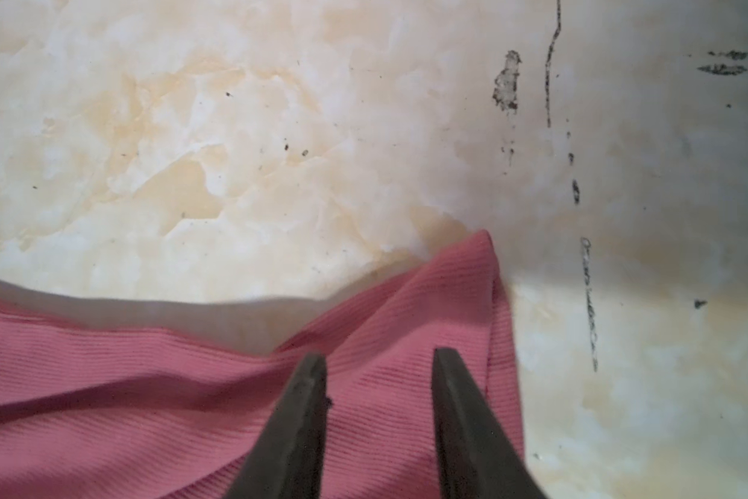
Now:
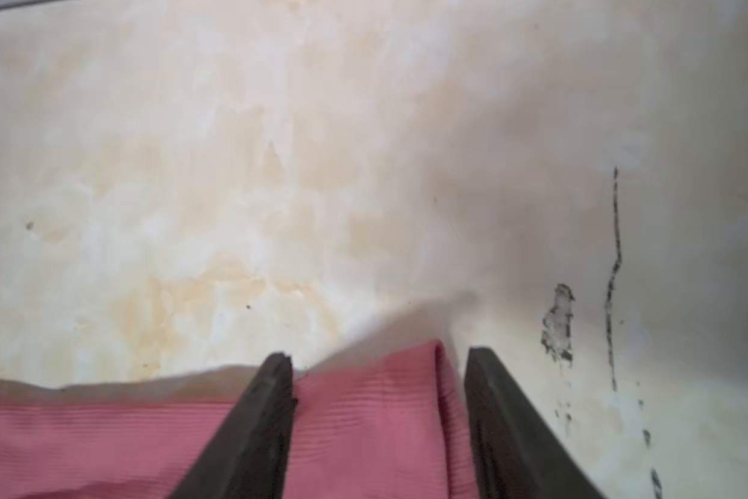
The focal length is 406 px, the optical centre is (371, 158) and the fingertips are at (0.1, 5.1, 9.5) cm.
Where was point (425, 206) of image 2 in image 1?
out of view
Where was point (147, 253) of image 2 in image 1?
[118, 55]
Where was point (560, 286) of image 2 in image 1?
[510, 53]
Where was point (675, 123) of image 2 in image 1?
out of view
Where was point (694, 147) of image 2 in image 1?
out of view
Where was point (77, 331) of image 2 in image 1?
[45, 132]
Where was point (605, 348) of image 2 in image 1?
[543, 96]
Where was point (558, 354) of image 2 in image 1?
[506, 105]
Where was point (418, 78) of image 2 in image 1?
out of view
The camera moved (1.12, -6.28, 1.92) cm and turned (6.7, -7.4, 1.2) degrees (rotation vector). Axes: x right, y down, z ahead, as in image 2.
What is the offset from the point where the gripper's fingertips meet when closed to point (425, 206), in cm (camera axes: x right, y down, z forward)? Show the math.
Match in image 1: out of view, so can't triangulate
Depth ≈ 16.0 cm
Right of the camera ≈ 2.2 cm
Down from the camera ≈ 1.7 cm
Offset = (right, down, depth) - fingertips = (2.2, 1.7, 16.0) - (0.1, 5.1, 9.5) = (2.1, -3.4, 6.5) cm
Is that point where the fingertips would close? no
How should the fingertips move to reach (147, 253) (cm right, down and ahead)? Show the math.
Match in image 1: (118, 55)
Lens distortion: small, but non-square pixels can throw off triangulation
Depth ≈ 19.6 cm
Right of the camera ≈ -10.8 cm
Down from the camera ≈ 4.2 cm
Offset = (right, down, depth) - fingertips = (-10.8, 4.2, 19.6) - (0.1, 5.1, 9.5) = (-10.9, -0.9, 10.1) cm
Is that point where the fingertips would close? no
